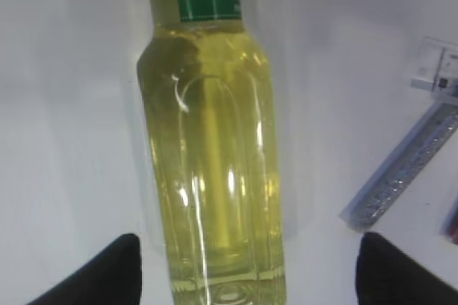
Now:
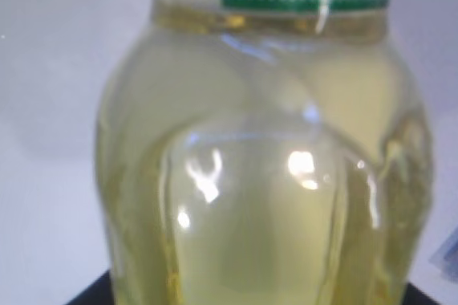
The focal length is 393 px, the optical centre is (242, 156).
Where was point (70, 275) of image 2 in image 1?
[45, 220]
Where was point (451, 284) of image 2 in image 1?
[352, 236]
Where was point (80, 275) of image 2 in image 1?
[55, 220]
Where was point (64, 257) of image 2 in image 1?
[43, 203]
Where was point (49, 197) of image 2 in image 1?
[36, 148]
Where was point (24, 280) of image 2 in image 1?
[2, 223]
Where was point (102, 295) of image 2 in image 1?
on the gripper
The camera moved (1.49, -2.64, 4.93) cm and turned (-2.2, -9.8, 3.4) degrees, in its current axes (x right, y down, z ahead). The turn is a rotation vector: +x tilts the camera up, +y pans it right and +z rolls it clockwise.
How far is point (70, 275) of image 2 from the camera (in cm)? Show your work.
Match in image 1: (45, 220)
Lens distortion: small
Without the rotation = (45, 220) rotated by (2.2, 9.8, -3.4) degrees = (127, 210)
Disparity in y = 210 − 275 = -65 px
Pixels from centre = 210 − 156 = 54 px
Depth = (focal length × move down − pixels from centre × move ahead) ÷ disparity = (393 × (-2.64) − 54 × 4.93) ÷ (-65) = (-1037.52 − 266.22) ÷ (-65) = -1303.74 ÷ (-65) = 20.1 cm
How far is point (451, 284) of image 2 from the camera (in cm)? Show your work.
Match in image 1: (352, 236)
Lens distortion: small
Without the rotation = (352, 236) rotated by (2.2, 9.8, -3.4) degrees = (432, 216)
Disparity in y = 216 − 284 = -68 px
Pixels from centre = 216 − 156 = 60 px
Depth = (focal length × move down − pixels from centre × move ahead) ÷ disparity = (393 × (-2.64) − 60 × 4.93) ÷ (-68) = (-1037.52 − 295.8) ÷ (-68) = -1333.32 ÷ (-68) = 19.6 cm
